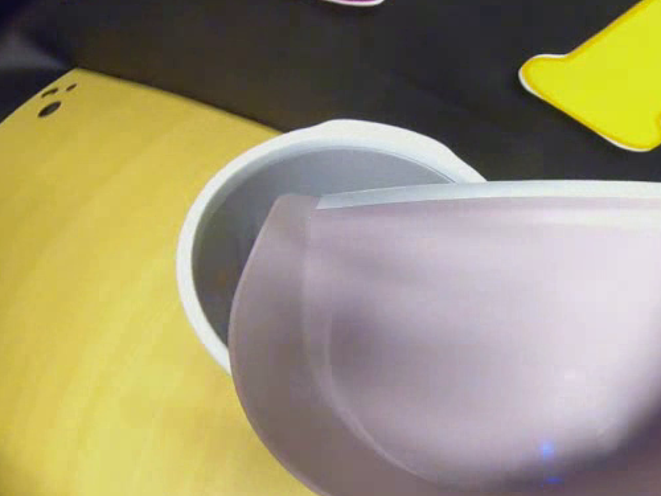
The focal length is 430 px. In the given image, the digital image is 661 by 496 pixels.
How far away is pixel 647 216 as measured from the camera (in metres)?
0.132

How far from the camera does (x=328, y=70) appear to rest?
1.625 ft

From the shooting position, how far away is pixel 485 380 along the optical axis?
0.142 m

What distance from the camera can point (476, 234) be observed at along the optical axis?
16.2 cm

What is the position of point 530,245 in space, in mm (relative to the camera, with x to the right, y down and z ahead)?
(77, -2, 151)

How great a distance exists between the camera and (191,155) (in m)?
0.600

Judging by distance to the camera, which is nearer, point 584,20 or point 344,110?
point 584,20

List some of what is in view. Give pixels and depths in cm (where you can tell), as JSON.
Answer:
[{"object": "white garbage bin", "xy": [258, 192]}, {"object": "matching dustpan", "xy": [510, 337], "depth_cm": 14.5}]

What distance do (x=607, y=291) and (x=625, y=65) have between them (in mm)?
290

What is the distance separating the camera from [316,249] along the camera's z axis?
19.3 centimetres

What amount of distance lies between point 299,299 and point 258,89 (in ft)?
1.626

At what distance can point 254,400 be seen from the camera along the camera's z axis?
0.453 feet

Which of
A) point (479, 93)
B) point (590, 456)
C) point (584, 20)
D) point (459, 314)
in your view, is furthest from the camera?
point (479, 93)

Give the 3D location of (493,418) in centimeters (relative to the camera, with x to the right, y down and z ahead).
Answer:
(5.6, 7.1, 13.4)

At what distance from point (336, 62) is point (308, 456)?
0.483 metres

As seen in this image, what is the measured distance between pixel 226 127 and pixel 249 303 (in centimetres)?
53.2

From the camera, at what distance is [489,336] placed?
0.487 feet

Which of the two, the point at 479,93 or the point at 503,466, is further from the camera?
the point at 479,93
